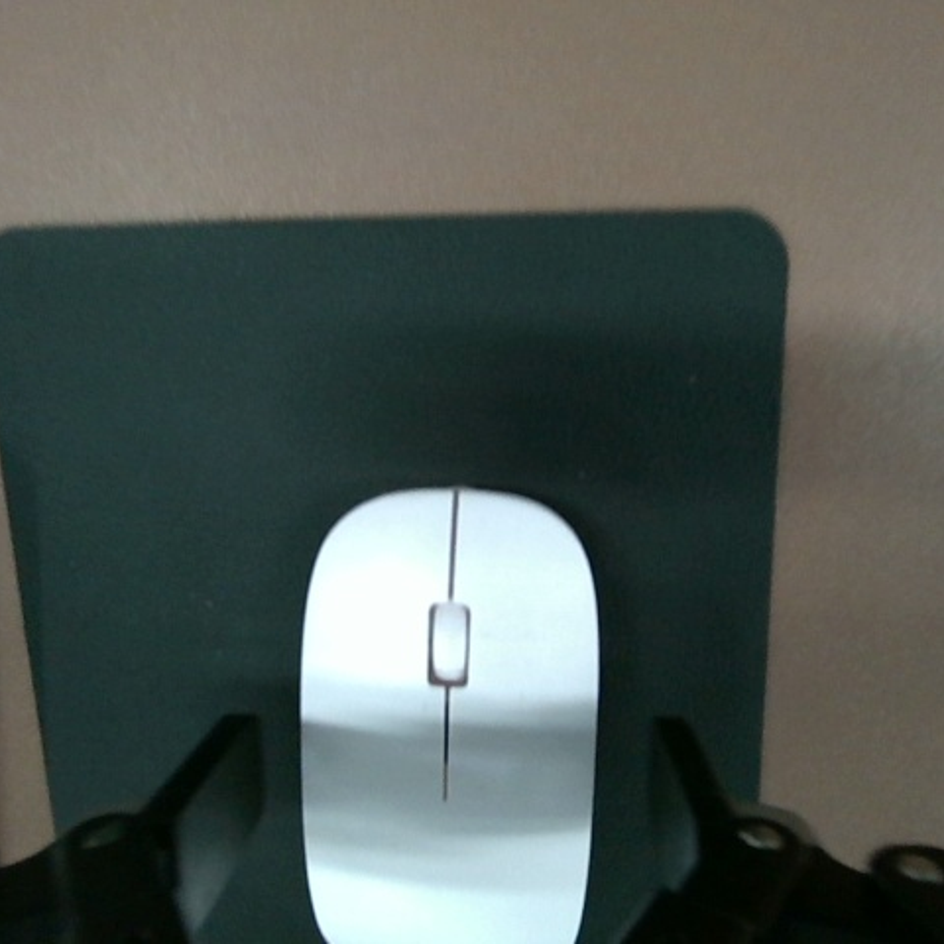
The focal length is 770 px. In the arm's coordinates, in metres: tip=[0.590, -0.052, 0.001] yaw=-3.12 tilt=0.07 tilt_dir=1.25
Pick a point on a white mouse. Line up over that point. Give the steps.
White mouse: at (451, 689)
Where the gripper would land: (453, 768)
Offset right in the image: about 0.001 m
Offset up in the image: about 0.022 m
Image right, in the arm's axes = (cos(yaw), sin(yaw)) = (cos(-3.12), sin(-3.12)) = (-1.000, -0.022)
Image up, in the arm's axes = (-sin(yaw), cos(yaw)) = (0.022, -1.000)
Move = offset right * image right + offset up * image up = 0.001 * (-1.000, -0.022) + 0.022 * (0.022, -1.000) = (-0.001, -0.022) m
Goal = tip + move = (0.590, -0.052) + (-0.001, -0.022) = (0.589, -0.074) m
Distance to move = sqrt((-0.001)^2 + (-0.022)^2) = 0.022 m
Lined up to begin with (within 0.02 m)? 0.022 >= 0.02, so no
